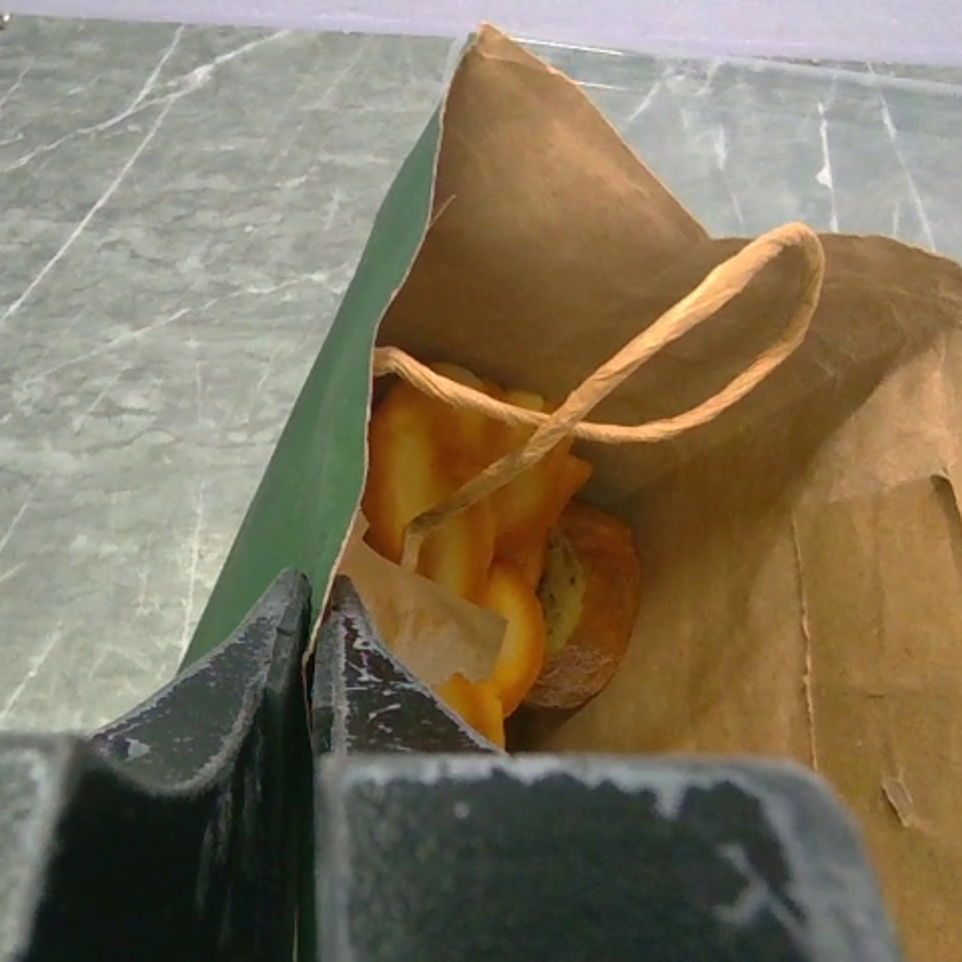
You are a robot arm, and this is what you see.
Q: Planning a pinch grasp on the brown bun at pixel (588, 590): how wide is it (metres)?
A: 0.028 metres
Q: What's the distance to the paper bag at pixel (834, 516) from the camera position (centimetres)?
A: 20.0 centimetres
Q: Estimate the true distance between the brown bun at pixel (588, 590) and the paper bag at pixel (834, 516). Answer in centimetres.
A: 7.4 centimetres
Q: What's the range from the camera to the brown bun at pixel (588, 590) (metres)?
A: 0.256 metres
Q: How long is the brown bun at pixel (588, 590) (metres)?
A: 0.061 metres
